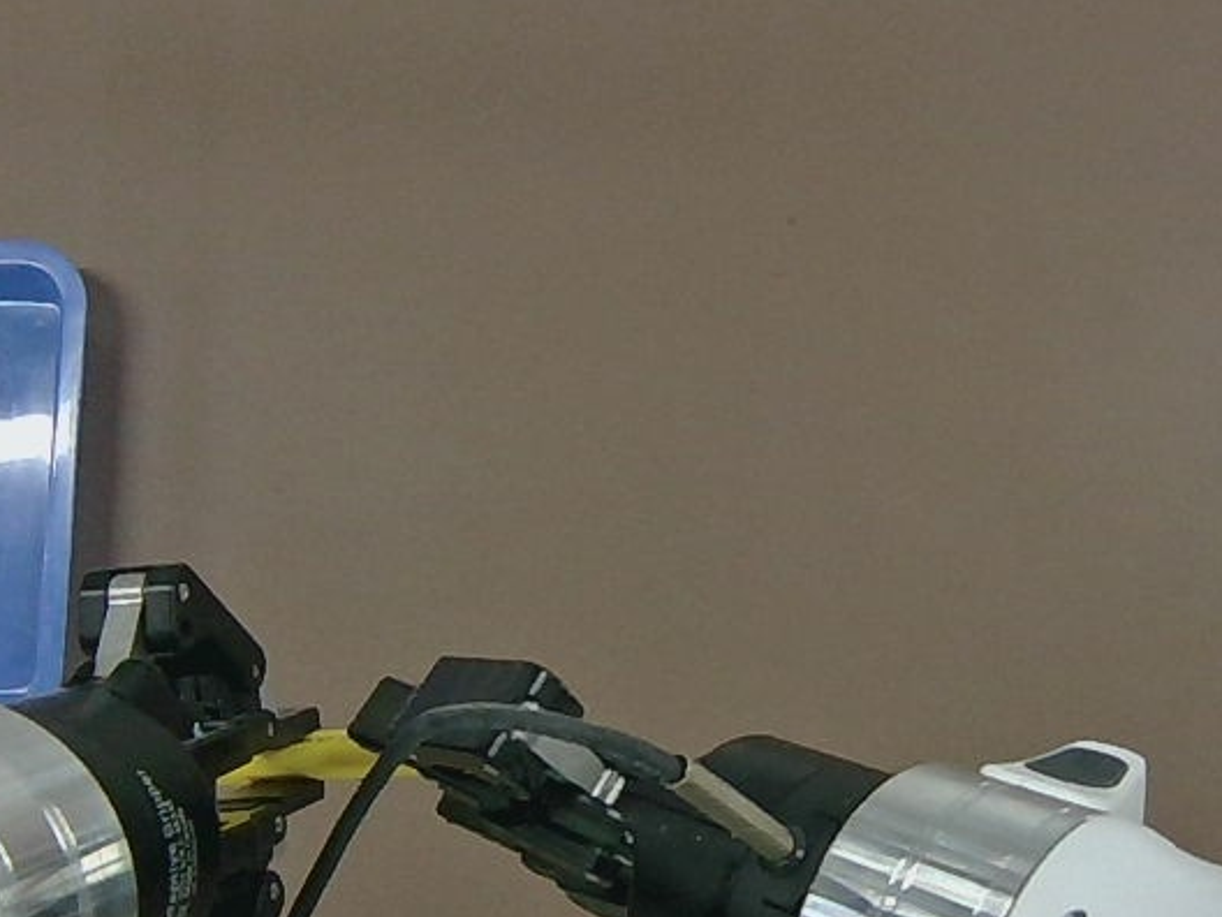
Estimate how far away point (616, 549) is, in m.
0.883
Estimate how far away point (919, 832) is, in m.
0.353
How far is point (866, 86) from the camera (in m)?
0.925
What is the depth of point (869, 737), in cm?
86.0
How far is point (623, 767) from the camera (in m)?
0.405
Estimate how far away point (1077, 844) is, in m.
0.340
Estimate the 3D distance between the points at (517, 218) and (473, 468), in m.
0.145
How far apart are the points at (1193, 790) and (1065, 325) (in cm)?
26.7
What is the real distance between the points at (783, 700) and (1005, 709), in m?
0.121
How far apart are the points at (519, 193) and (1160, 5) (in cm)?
39.0
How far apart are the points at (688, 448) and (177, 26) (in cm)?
39.0
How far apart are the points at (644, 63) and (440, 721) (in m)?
0.601
